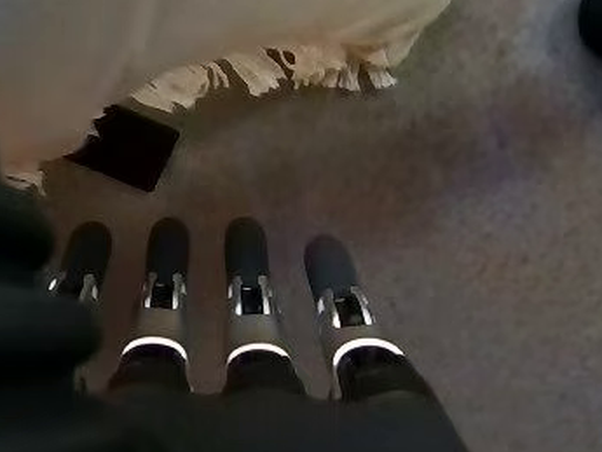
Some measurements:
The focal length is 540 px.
Looking at this photo, what's the depth of pixel (468, 421)? No need to be exact. Spell it out.
Forty-nine centimetres
Any idea how far pixel (348, 77) is from pixel (285, 164)? No need to be exact. Spell it out.
Nine centimetres
Does the gap between the lens and pixel (288, 227) exceed 80 centimetres? Answer yes or no.
No
Where along the depth axis is pixel (285, 164), counting from the camera? No need to be exact. Spell it out.
Forty-five centimetres
How far apart are pixel (288, 227) and pixel (468, 421) in real space, point to point? No need to be exact. Spell it out.
Nineteen centimetres
Compute the depth of pixel (348, 77) in camera coordinates. No need to be exact. Spell it out.
Forty-one centimetres
